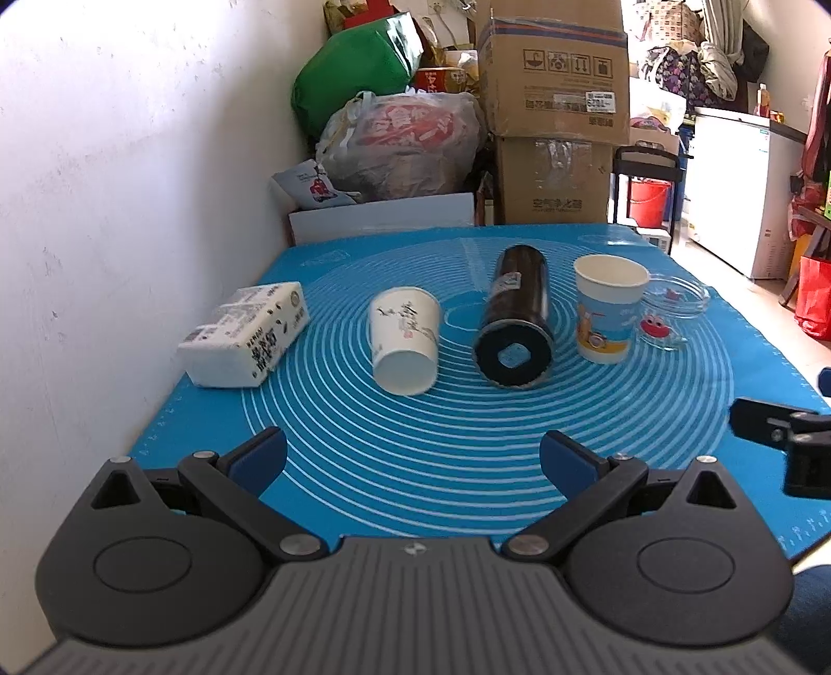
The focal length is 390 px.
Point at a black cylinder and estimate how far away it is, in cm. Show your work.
Position in the image: (514, 340)
Opposite edges: (485, 307), (547, 325)
Size in pixels = sqrt((547 - 485)^2 + (325 - 307)^2) = 65 px
Real size: about 5.3 cm
Depth = focal length * real size / size in pixels = 390 * 5.3 / 65 = 31.8 cm
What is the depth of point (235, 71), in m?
0.483
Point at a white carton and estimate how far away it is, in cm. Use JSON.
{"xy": [243, 340], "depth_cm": 31.9}
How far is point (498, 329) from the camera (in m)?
0.290
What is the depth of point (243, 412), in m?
0.320
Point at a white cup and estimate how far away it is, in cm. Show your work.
Position in the image: (405, 315)
Opposite edges: (404, 287), (404, 395)
Size in pixels = 395 - 287 = 108 px
Real size: about 9.5 cm
Depth = focal length * real size / size in pixels = 390 * 9.5 / 108 = 34.3 cm
